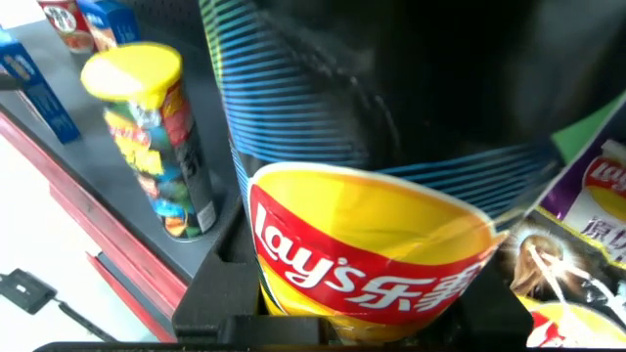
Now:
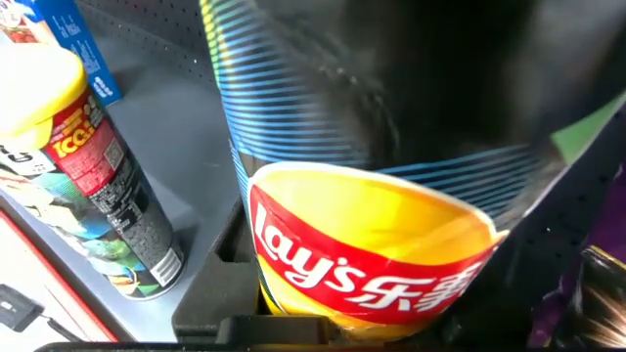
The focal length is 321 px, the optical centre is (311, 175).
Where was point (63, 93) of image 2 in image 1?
[169, 75]
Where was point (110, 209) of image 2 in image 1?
[183, 159]
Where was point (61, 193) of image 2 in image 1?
[157, 142]
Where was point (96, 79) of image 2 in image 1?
hidden
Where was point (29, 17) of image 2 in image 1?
[97, 25]
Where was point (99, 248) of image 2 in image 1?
[167, 190]
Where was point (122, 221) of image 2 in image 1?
[188, 169]
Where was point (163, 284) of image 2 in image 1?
[203, 230]
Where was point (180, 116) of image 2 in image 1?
[208, 110]
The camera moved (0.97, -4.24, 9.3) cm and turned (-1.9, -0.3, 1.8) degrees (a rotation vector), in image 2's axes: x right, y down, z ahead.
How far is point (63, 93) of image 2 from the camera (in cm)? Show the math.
In image 1: (169, 75)
Lens distortion: small
Without the rotation = (169, 75) rotated by (1.9, 0.3, -1.8) degrees = (166, 68)
Disparity in x = 166 - 63 = 103 px
Pixels from centre = 166 - 311 = -145 px
Depth = (focal length * move right - pixels from centre * move ahead) / disparity = (321 * 0.97 - (-145) * 9.3) / 103 = (311.37 - (-1348.5)) / 103 = 1659.87 / 103 = 16.1 cm
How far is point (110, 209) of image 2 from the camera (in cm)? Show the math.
In image 1: (183, 159)
Lens distortion: small
Without the rotation = (183, 159) rotated by (1.9, 0.3, -1.8) degrees = (184, 152)
Disparity in x = 184 - 110 = 74 px
Pixels from centre = 184 - 311 = -127 px
Depth = (focal length * move right - pixels from centre * move ahead) / disparity = (321 * 0.97 - (-127) * 9.3) / 74 = (311.37 - (-1181.1)) / 74 = 1492.47 / 74 = 20.2 cm
